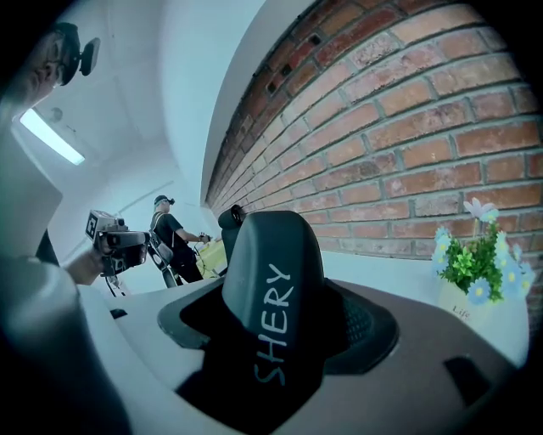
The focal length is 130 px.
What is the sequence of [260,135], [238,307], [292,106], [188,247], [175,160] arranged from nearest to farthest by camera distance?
[238,307] → [292,106] → [260,135] → [188,247] → [175,160]

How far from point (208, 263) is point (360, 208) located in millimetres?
1549

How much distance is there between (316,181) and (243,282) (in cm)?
38.8

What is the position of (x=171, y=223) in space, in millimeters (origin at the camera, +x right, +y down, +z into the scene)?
(-1056, 57, 1165)

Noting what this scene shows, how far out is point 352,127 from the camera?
0.232 m

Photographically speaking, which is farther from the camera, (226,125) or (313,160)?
(226,125)

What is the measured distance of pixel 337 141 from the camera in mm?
278

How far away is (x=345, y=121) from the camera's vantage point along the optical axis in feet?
0.768

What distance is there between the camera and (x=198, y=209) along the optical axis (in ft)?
7.382

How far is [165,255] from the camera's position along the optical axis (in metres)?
1.048

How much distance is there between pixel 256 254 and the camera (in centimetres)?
8.7

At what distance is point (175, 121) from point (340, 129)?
1.359m

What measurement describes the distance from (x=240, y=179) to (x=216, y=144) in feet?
0.842

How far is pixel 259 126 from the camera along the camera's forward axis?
1.434 ft

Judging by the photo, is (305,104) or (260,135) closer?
(305,104)

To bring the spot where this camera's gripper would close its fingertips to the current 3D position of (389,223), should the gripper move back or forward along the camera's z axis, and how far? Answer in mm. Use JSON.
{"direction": "forward", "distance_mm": 162}

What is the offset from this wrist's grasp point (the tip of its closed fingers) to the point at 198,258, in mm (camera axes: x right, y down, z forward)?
(-857, 430, 1276)

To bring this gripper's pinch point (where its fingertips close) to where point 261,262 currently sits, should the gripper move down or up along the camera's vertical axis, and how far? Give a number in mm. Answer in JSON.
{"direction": "up", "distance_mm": 24}

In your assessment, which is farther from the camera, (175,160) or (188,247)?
(175,160)

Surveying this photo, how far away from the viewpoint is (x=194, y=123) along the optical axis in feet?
1.725

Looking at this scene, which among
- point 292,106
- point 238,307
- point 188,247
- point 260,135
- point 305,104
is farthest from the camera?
point 188,247

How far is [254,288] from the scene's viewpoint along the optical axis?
7.5cm

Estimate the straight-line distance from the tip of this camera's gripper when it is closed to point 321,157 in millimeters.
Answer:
356

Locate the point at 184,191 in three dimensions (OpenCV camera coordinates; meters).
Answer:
(-1.658, -0.516, 2.159)

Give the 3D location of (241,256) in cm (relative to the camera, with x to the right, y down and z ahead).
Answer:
(-2.2, 2.8, 9.2)

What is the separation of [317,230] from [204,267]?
54.50 inches

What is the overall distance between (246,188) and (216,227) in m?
1.856
